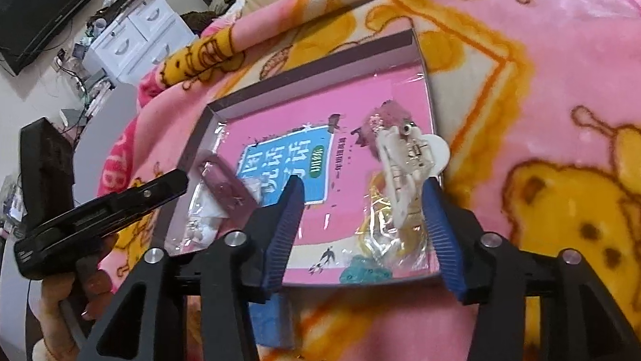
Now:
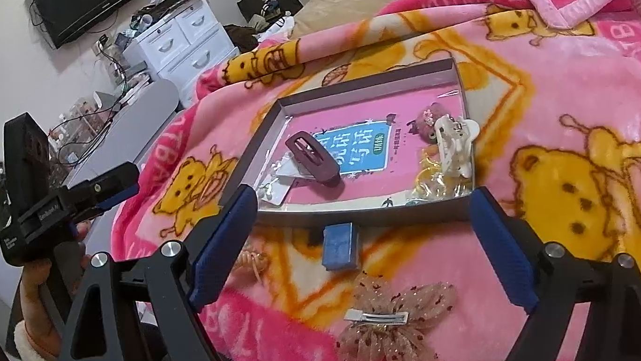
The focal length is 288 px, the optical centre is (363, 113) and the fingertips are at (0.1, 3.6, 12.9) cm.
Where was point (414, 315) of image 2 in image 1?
out of view
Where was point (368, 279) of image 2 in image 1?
out of view
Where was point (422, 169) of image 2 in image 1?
[370, 210]
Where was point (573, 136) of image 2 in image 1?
[593, 142]
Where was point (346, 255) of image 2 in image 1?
[274, 336]
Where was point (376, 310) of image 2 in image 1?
out of view
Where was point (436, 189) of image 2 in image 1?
[390, 247]
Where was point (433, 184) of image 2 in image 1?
[384, 240]
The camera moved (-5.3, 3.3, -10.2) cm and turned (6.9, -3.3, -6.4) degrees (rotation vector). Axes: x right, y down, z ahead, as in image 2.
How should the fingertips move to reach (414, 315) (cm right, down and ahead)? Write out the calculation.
In image 1: out of view, so can't triangulate
Depth ≈ 16.6 cm
Right of the camera ≈ 3.6 cm
Down from the camera ≈ 14.4 cm
Offset = (right, down, depth) - fingertips = (3.6, 14.4, 16.6) - (0.1, 3.6, 12.9) = (3.5, 10.8, 3.7) cm
Between the fingers? no
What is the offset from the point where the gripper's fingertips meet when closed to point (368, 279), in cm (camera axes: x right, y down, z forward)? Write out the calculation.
In image 1: out of view, so can't triangulate
Depth ≈ 20.5 cm
Right of the camera ≈ 0.4 cm
Down from the camera ≈ 13.4 cm
Offset = (right, down, depth) - fingertips = (0.4, 13.4, 20.5) - (0.1, 3.6, 12.9) = (0.3, 9.8, 7.6) cm
Between the fingers? no
